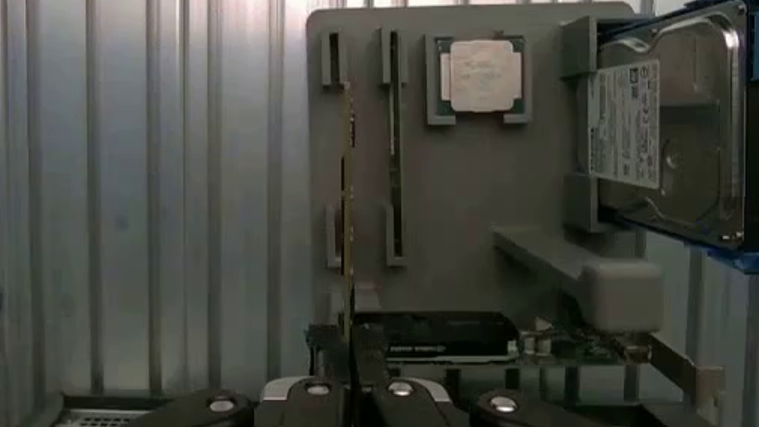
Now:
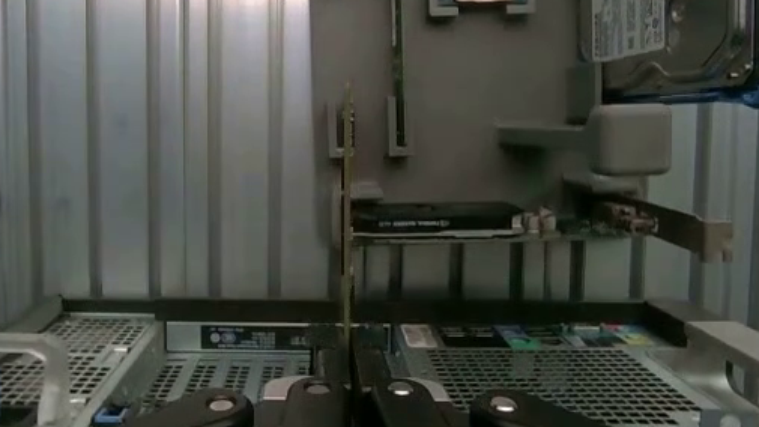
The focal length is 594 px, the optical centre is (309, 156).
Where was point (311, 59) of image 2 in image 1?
[310, 163]
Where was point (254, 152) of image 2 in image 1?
[253, 253]
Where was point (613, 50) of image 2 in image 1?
[609, 170]
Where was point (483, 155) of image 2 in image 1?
[479, 259]
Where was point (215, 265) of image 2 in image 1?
[215, 363]
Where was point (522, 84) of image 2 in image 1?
[519, 189]
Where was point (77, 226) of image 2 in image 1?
[78, 324]
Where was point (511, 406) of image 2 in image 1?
on the gripper
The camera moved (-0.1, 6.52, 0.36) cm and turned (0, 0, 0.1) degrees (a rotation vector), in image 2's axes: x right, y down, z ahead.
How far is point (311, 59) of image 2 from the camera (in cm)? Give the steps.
In image 1: (310, 163)
Lens distortion: small
Without the rotation = (310, 163) rotated by (0, 0, -0.1) degrees = (310, 163)
Disparity in y = 163 - 59 = 104 px
Pixels from centre = 163 - 156 = 7 px
Depth = (focal length · move down - pixels from centre · move ahead) / disparity = (594 · 6.52 - 7 · 0.36) / 104 = (3872.88 - 2.52) / 104 = 3870.36 / 104 = 37.2 cm
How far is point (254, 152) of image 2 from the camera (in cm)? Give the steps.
In image 1: (253, 253)
Lens distortion: small
Without the rotation = (253, 253) rotated by (0, 0, -0.1) degrees = (253, 253)
Disparity in y = 253 - 152 = 101 px
Pixels from centre = 253 - 156 = 97 px
Depth = (focal length · move down - pixels from centre · move ahead) / disparity = (594 · 6.52 - 97 · 0.36) / 101 = (3872.88 - 34.92) / 101 = 3837.96 / 101 = 38.0 cm
